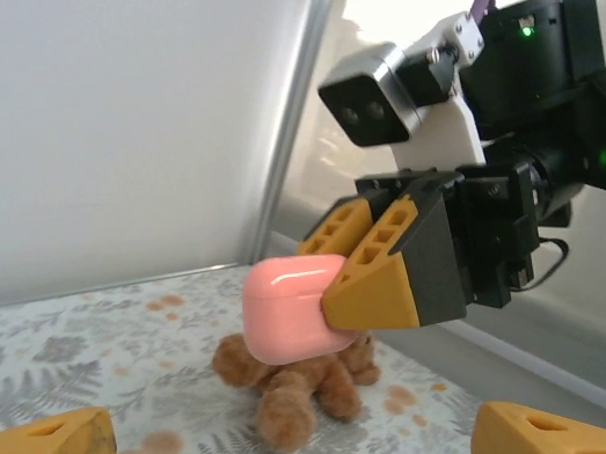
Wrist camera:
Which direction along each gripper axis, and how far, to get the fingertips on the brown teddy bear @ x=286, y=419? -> Left: 0.2 centimeters, down: 27.8 centimeters, forward: 28.2 centimeters.
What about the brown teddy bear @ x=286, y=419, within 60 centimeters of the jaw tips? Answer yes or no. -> Yes.
